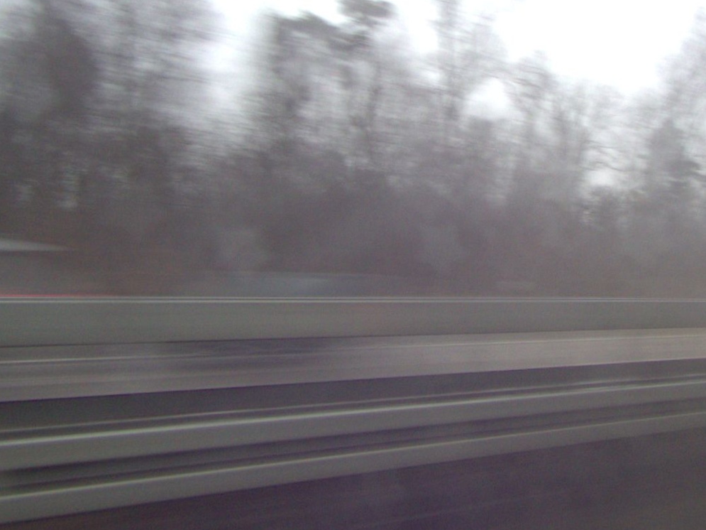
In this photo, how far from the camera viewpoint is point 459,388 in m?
4.44

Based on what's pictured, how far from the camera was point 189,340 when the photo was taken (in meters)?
3.26

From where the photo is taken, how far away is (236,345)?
3.35 meters

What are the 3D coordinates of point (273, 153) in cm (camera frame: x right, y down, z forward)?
(-419, -580, 3870)

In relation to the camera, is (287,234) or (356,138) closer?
(356,138)

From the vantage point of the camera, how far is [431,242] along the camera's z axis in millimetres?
34511

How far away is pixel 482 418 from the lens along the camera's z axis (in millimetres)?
3714

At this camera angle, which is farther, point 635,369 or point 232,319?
point 635,369

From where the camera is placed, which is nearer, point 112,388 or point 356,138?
point 112,388

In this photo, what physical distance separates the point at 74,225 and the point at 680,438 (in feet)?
16.9

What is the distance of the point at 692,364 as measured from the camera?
4.94 m

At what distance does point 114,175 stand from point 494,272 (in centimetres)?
1852

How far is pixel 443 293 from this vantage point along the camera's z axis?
400 centimetres

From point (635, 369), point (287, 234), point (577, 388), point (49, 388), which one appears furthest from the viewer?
point (287, 234)

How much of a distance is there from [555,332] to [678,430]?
1.20 meters

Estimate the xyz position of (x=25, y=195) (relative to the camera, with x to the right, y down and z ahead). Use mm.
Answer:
(-2597, -533, 5975)

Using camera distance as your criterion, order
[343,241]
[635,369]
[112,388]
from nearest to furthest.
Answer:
[112,388] → [635,369] → [343,241]

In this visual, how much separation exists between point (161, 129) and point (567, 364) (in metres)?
24.1

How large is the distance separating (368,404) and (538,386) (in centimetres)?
131

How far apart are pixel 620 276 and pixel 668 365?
113ft

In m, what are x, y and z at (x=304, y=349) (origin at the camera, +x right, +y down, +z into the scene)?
(-0.24, 0.41, 3.58)

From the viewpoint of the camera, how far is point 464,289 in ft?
13.4

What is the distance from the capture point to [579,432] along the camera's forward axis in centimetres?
396
